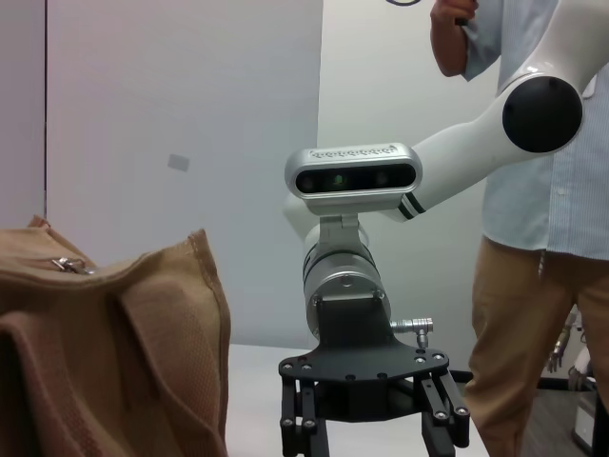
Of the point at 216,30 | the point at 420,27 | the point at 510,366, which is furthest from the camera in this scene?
the point at 420,27

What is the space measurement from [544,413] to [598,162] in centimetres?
132.4

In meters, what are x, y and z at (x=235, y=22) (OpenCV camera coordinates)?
(-0.089, -0.298, 0.833)

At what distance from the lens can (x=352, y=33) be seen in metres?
1.937

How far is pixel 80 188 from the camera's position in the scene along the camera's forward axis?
0.877m

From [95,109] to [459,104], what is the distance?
1405 mm

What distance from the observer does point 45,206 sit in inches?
34.59

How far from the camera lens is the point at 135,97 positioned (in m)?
0.856

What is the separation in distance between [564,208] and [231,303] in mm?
531

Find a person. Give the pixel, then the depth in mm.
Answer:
(542, 239), 931 mm

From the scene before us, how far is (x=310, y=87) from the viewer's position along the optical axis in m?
0.846

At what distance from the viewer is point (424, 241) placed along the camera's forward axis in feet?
6.851

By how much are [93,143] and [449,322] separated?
1594 mm

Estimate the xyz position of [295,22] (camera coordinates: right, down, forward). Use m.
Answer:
(-0.004, -0.297, 0.830)

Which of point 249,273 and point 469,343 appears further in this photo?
point 469,343

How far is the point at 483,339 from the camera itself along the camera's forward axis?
106.4 centimetres

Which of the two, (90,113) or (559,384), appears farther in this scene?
(559,384)

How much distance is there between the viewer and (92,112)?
33.92 inches

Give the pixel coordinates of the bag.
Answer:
[125,353]
